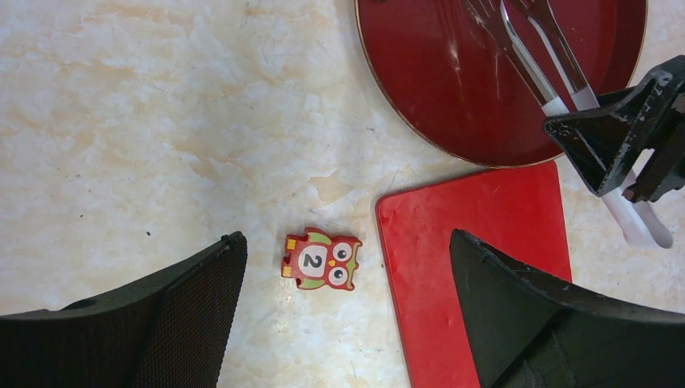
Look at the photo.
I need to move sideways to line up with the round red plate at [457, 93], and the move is 10.7cm to the right.
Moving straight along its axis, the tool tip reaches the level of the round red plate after 21.7cm.
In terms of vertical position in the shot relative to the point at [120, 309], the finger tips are further up.
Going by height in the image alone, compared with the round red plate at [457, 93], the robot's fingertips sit lower.
